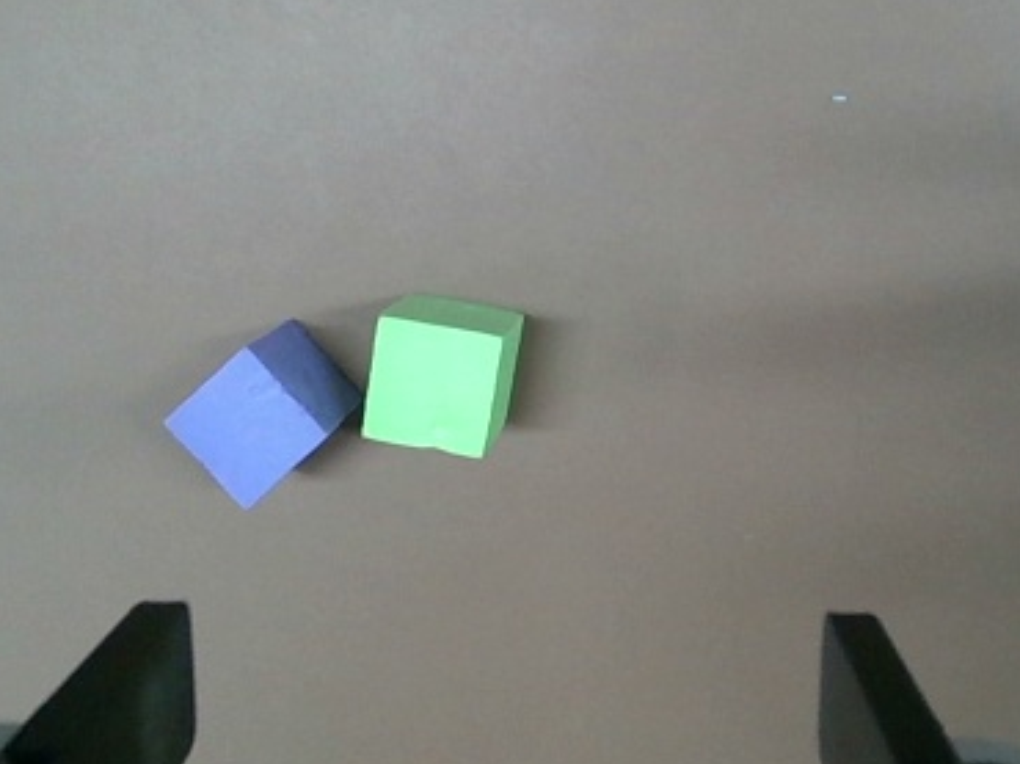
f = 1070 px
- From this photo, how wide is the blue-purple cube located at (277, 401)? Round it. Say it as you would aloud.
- Three inches
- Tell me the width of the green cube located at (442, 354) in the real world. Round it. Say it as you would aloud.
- Three inches
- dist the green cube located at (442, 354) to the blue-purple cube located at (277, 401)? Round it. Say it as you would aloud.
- Three inches
